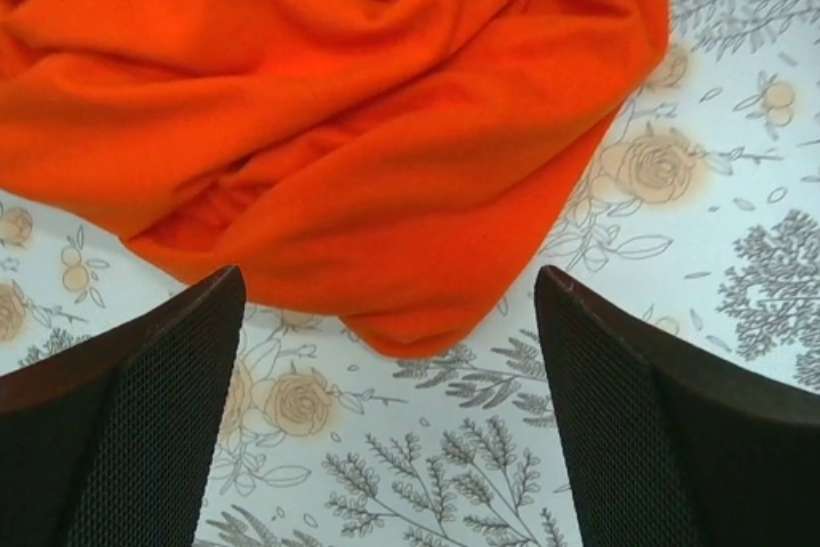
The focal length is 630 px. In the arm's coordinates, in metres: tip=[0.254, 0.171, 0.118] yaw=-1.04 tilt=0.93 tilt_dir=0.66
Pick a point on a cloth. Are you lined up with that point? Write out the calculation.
Cloth: at (309, 56)
Where the gripper would land if lowered vertically: (426, 265)
Error right in the picture ≈ -0.042 m
Error up in the picture ≈ 0.075 m
Picture right, in the arm's axes = (cos(yaw), sin(yaw)) = (cos(-1.04), sin(-1.04)) = (0.506, -0.862)
Picture up, in the arm's axes = (-sin(yaw), cos(yaw)) = (0.862, 0.506)
Move = error right × picture right + error up × picture up = -0.042 × (0.506, -0.862) + 0.075 × (0.862, 0.506) = (0.043, 0.074) m
New position = tip + move = (0.254, 0.171) + (0.043, 0.074) = (0.297, 0.245) m
Length of the move = √(0.043² + 0.074²) = 0.086 m
Lined up (within 0.02 m)? 0.086 ≥ 0.02, so no
